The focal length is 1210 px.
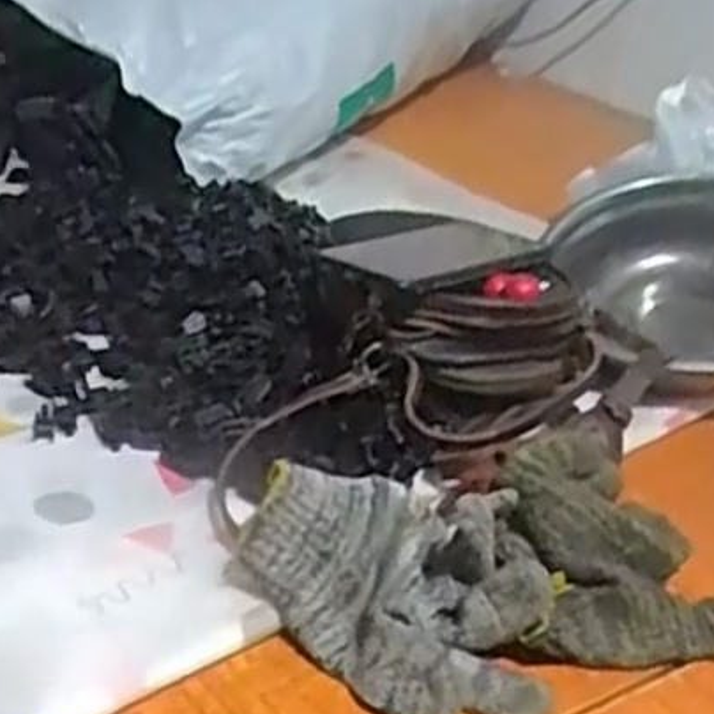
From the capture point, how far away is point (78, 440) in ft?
2.250

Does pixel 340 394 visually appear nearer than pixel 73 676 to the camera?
No

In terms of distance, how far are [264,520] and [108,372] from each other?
0.711ft

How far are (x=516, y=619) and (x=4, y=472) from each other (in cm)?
28.0

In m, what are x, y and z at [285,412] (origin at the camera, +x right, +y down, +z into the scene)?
(-0.040, 0.031, 0.674)

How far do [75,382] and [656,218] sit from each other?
0.435 meters

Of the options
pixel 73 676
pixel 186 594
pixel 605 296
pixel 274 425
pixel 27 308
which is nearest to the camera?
pixel 73 676

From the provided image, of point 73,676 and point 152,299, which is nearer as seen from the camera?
point 73,676

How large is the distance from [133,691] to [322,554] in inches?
4.50

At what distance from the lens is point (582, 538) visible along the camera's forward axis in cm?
61.1

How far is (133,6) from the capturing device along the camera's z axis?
1.002 meters

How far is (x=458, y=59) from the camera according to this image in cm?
141.2

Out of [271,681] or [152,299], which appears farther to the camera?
[152,299]

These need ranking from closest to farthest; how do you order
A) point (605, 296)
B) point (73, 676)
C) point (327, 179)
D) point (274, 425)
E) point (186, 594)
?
1. point (73, 676)
2. point (186, 594)
3. point (274, 425)
4. point (605, 296)
5. point (327, 179)

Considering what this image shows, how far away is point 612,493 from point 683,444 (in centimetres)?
13.6

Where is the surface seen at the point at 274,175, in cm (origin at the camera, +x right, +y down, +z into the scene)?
(-7.3, -16.0, 107.3)

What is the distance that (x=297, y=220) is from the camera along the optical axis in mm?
965

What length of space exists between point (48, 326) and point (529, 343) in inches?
12.20

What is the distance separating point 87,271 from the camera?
2.743 feet

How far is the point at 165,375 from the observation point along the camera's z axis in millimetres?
728

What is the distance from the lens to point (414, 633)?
1.744 feet

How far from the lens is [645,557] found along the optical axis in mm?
615

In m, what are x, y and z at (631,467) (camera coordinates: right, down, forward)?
(0.163, 0.066, 0.737)
